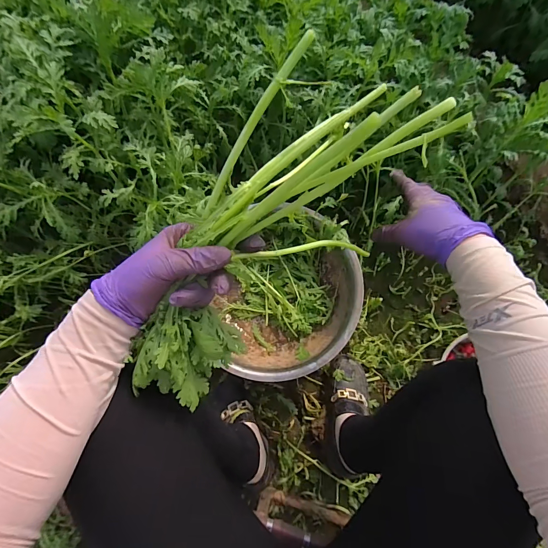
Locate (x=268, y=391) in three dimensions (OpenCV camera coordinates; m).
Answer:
(-0.011, 0.255, 0.706)

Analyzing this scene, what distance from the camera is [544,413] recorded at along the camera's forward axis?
9.58 inches

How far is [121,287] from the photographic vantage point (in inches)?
10.99

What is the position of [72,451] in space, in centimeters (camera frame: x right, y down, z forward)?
(-16.6, 14.6, 26.6)

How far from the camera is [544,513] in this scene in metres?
0.241

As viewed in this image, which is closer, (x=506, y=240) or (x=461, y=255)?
(x=461, y=255)

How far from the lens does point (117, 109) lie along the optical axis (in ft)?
2.135

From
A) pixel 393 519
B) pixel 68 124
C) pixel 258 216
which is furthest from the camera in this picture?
pixel 68 124

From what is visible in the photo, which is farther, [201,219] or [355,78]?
[355,78]

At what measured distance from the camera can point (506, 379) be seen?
0.264 metres

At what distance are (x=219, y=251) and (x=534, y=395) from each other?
272 mm

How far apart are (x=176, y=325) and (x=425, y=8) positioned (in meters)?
0.833

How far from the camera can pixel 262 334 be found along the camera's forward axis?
2.331 feet

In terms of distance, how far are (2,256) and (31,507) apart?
58.5cm

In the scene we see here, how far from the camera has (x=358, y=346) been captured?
0.744 meters

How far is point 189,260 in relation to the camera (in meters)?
0.270

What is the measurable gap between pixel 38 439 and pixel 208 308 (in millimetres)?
164

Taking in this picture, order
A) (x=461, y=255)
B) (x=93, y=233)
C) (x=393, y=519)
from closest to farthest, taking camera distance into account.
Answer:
(x=461, y=255) → (x=393, y=519) → (x=93, y=233)

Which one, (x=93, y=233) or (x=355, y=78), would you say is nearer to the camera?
(x=355, y=78)

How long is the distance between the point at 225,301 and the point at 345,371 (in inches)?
11.82

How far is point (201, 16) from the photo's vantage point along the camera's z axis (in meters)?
0.634

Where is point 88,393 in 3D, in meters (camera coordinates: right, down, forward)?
(-0.156, 0.100, 0.271)

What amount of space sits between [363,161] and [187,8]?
634 mm
